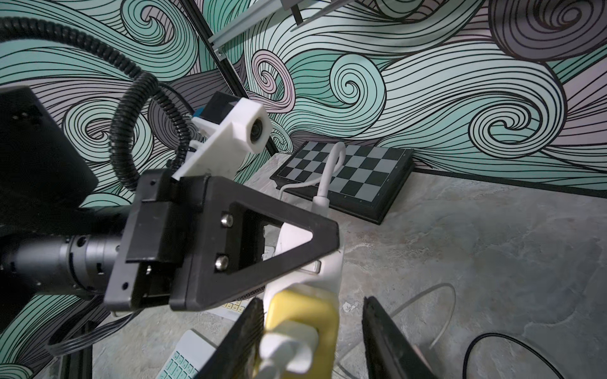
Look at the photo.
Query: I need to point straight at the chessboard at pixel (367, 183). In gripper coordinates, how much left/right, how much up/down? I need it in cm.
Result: 12.3 cm to the right; 11.0 cm down.
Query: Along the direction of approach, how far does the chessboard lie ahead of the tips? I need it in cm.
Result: ~35.2 cm.
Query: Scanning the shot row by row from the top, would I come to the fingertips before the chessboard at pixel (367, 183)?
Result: No.
